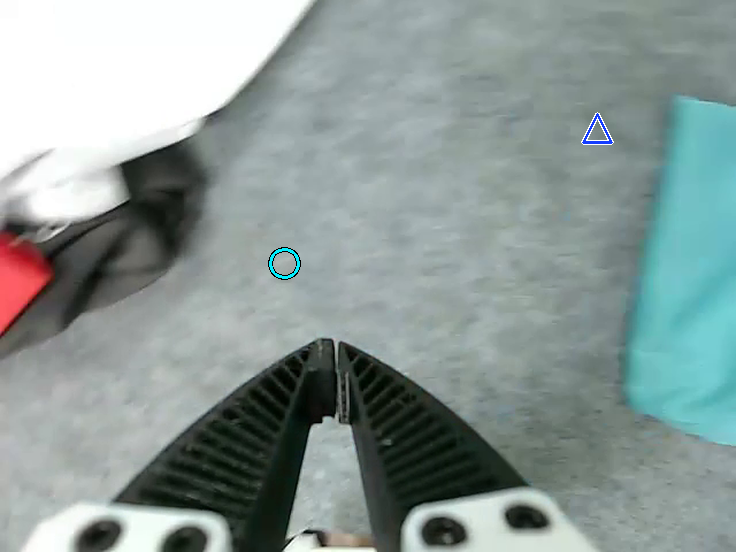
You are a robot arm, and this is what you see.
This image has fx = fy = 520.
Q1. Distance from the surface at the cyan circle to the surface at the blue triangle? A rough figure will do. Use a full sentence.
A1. The surface at the blue triangle and the surface at the cyan circle are 0.15 m apart.

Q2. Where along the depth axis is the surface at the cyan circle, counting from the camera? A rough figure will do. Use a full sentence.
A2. In this image, the depth of the surface at the cyan circle is roughly 0.25 m.

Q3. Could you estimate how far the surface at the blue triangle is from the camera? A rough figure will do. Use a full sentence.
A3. The distance between the lens and the surface at the blue triangle is 0.23 m.

